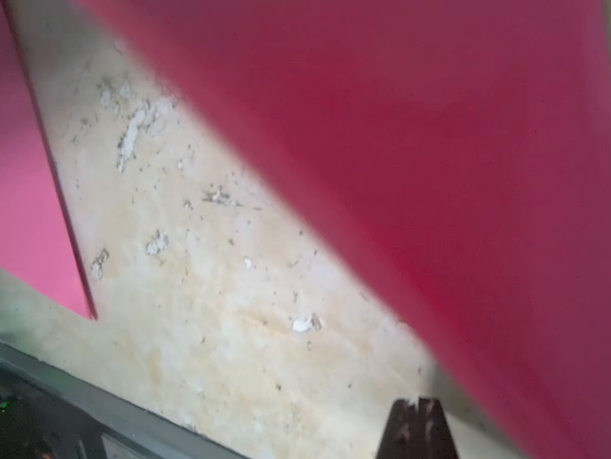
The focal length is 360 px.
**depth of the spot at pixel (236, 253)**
approx. 145 mm

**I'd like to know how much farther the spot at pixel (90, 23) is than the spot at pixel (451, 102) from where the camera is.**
approx. 96 mm

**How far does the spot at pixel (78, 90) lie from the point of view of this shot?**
approx. 191 mm

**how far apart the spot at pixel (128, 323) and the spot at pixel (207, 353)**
approx. 66 mm

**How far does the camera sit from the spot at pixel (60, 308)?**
approx. 281 mm

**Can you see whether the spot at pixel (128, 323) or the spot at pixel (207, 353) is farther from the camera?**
the spot at pixel (128, 323)

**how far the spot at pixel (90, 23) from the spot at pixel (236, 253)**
approx. 106 mm

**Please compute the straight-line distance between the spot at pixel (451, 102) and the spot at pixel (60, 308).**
approx. 281 mm

